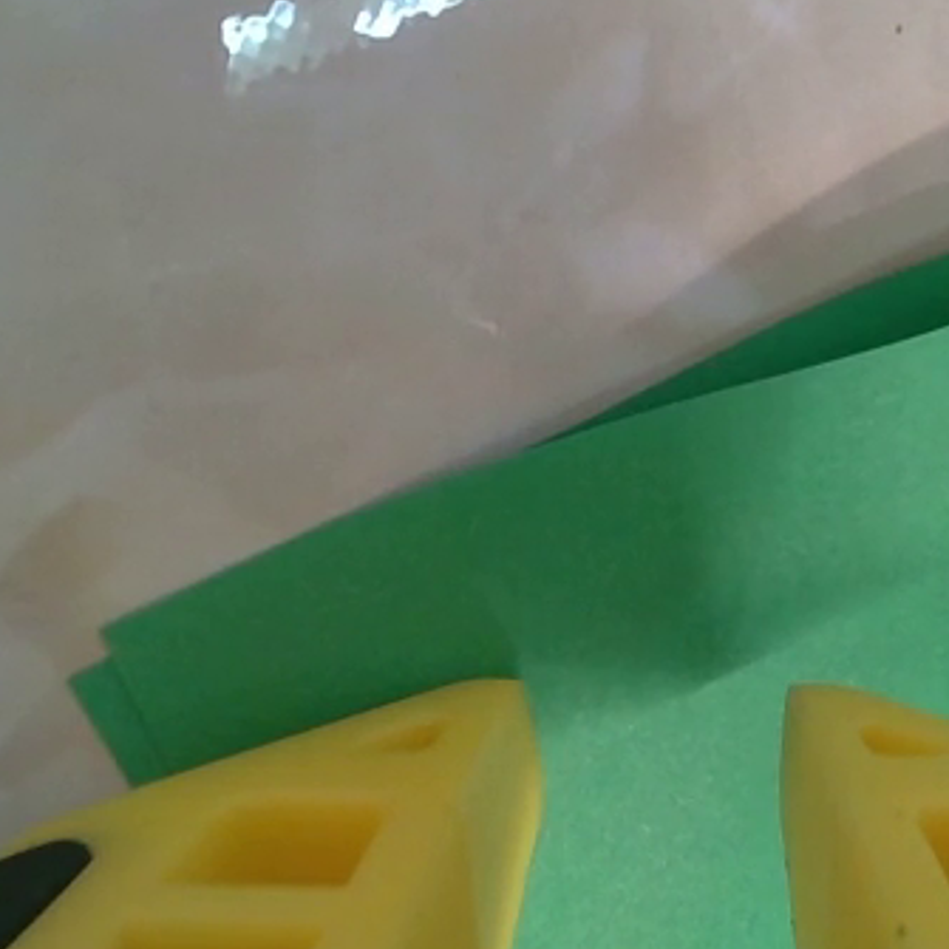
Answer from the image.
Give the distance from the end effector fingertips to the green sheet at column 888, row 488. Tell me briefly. It measures 3.1 centimetres.
